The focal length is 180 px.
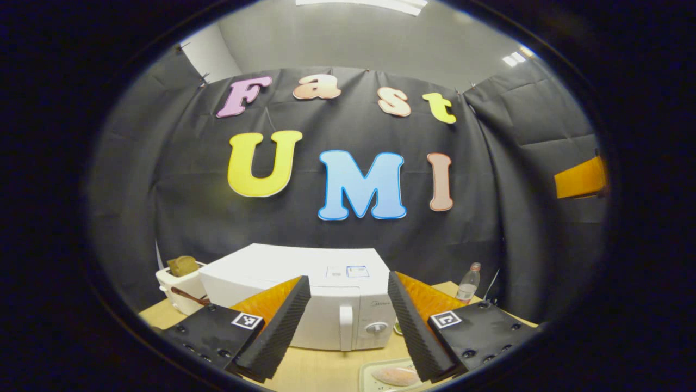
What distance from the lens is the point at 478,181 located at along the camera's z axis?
0.799 m

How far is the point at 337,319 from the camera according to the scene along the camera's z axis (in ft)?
0.861

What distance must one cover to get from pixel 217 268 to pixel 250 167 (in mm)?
510

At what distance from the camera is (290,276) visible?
31.7 centimetres

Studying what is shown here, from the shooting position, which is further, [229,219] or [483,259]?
[483,259]

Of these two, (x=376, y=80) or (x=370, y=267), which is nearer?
(x=370, y=267)

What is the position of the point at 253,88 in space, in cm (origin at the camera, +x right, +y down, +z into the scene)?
(-56.8, -75.7, 71.4)

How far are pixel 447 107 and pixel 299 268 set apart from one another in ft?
4.161

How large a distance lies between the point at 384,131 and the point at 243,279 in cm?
85.1

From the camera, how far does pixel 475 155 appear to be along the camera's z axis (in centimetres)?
81.6

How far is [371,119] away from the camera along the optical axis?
2.545ft

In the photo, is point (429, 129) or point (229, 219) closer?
point (229, 219)

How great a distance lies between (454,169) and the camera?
80.7 cm

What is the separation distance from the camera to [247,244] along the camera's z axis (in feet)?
2.005

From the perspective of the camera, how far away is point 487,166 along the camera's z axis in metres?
0.801

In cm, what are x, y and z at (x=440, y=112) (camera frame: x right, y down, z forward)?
(56.8, -61.4, 83.7)

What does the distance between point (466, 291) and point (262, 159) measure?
96.3cm
